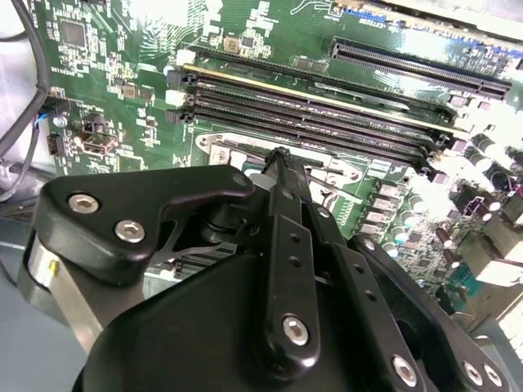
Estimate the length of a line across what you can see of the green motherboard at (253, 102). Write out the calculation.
Real size ≈ 27.0 cm
Edge pixels: (44, 41), (516, 180)
Size in the image = √((516 - 44)² + (180 - 41)²) = 492 px
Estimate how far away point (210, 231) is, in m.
0.111
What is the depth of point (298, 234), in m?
0.097
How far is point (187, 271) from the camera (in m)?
0.256
